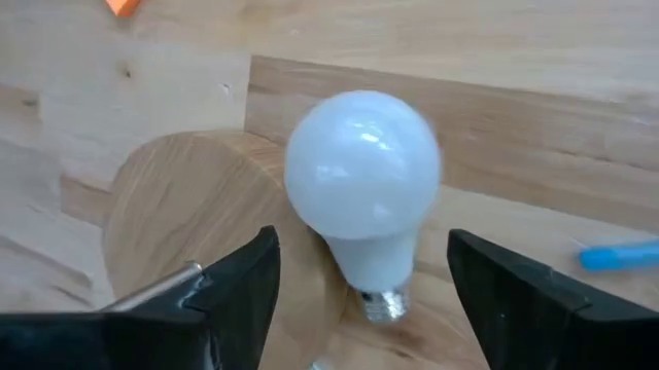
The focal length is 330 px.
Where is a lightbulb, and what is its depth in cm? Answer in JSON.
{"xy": [362, 185], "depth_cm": 10.9}
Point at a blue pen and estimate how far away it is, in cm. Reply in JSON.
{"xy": [618, 255], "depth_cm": 12.5}
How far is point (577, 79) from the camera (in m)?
0.123
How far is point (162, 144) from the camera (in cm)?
16.2
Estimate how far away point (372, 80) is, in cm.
15.1
